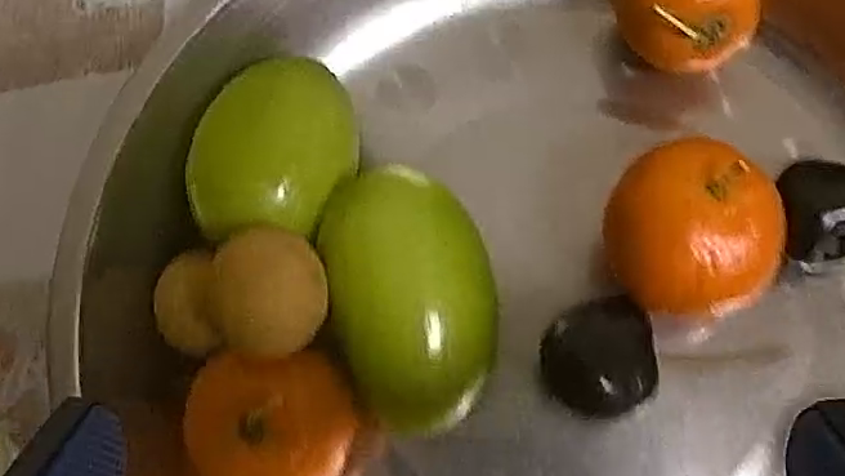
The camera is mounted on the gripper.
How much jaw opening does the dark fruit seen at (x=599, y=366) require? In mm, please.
25 millimetres
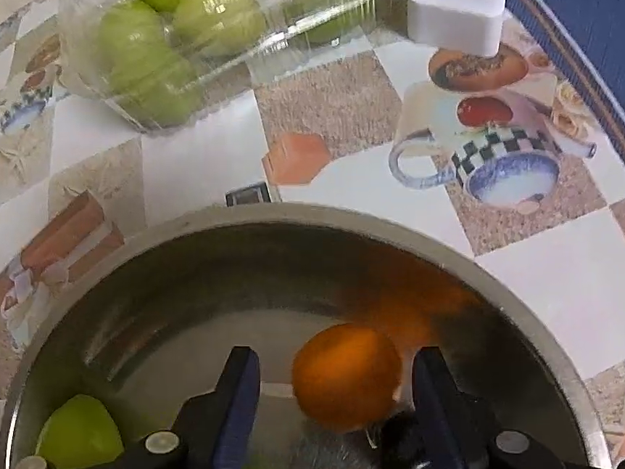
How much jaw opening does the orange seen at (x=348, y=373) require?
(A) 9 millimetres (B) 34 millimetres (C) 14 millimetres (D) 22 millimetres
B
